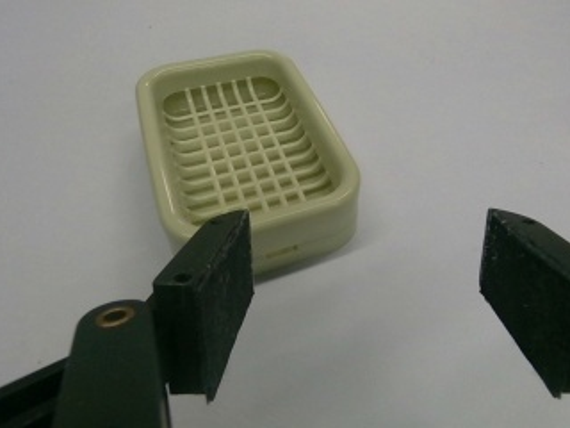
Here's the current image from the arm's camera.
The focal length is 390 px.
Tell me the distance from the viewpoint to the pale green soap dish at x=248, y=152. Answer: It's 7.8 inches away.
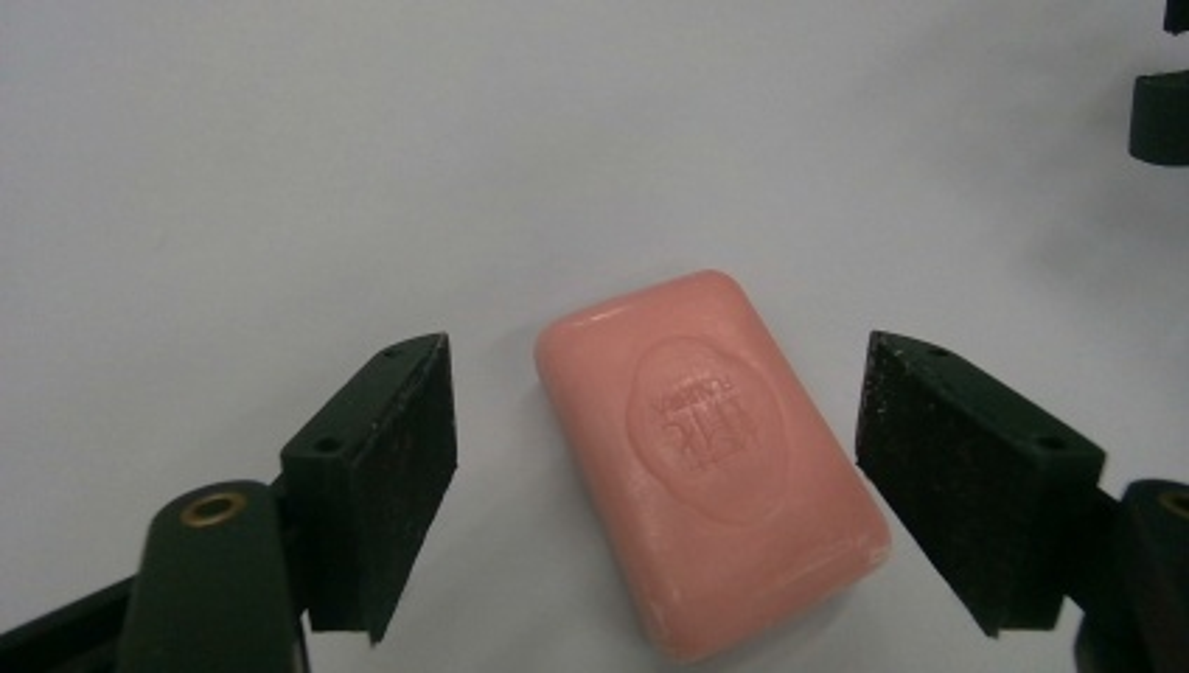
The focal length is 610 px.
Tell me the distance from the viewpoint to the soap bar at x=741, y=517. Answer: It's 4.6 inches away.
